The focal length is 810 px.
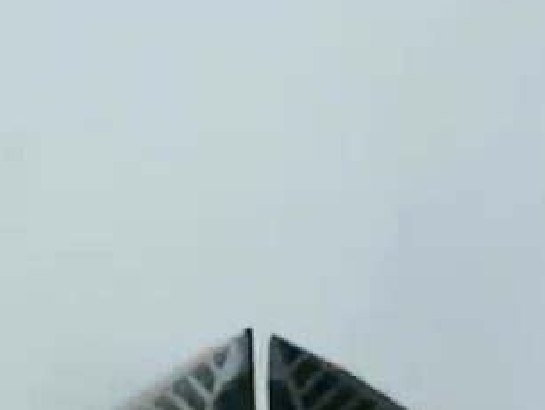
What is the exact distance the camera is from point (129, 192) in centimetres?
50.0

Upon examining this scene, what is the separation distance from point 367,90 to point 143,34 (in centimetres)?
13.3

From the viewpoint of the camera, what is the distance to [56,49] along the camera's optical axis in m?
0.46

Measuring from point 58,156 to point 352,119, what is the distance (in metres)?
0.18

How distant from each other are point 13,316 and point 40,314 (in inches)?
0.64

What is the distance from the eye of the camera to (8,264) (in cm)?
51.2

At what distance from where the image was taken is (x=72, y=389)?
0.55 meters

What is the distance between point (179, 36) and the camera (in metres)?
0.47

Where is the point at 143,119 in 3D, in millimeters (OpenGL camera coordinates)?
(-75, 50, -483)

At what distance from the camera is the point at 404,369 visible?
572 mm

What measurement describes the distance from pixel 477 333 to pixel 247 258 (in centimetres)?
17.5

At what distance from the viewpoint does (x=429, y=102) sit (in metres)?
0.49

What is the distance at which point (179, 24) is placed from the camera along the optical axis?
46.3cm

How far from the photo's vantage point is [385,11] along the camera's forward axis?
467 millimetres

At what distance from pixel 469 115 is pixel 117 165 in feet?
0.71

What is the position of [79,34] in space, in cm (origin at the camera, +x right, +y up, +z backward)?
(-10.7, 9.4, -46.1)

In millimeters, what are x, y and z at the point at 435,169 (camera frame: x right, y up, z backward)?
(103, 23, -511)

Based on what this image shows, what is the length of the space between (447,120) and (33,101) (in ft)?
0.81
